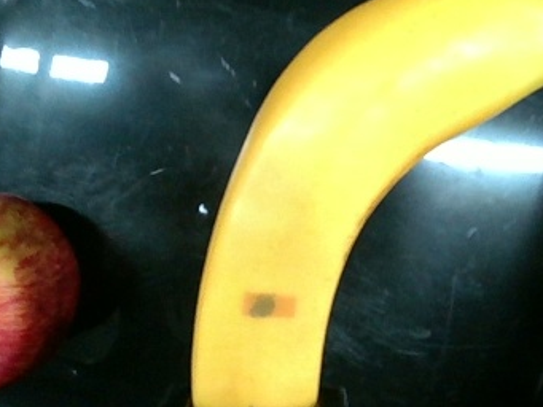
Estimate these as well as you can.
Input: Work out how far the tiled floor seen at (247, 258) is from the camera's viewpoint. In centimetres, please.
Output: No tiled floor in view, so I can't say.
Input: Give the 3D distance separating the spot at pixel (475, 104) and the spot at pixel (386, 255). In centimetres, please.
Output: Approx. 11.7 cm
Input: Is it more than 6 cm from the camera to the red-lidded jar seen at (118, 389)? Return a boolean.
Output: I can't tell, because I don't see any red-lidded jar.
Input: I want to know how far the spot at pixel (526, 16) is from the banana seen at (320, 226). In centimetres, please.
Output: Approx. 6.2 cm
